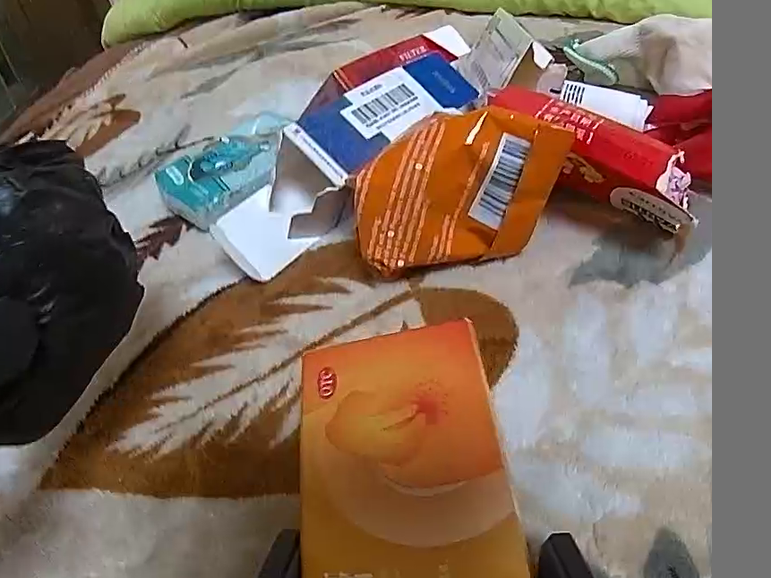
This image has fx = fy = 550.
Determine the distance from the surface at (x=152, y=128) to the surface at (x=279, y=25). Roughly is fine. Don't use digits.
seven inches

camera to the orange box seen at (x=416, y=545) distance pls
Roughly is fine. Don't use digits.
four inches

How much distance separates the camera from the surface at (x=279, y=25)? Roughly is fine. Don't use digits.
twenty inches

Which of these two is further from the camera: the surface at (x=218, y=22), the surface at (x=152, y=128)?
the surface at (x=218, y=22)

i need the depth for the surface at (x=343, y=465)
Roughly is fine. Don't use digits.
five inches

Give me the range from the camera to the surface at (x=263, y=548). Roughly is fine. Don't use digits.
five inches

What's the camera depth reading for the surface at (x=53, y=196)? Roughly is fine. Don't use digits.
five inches

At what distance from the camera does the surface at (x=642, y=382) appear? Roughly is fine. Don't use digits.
six inches

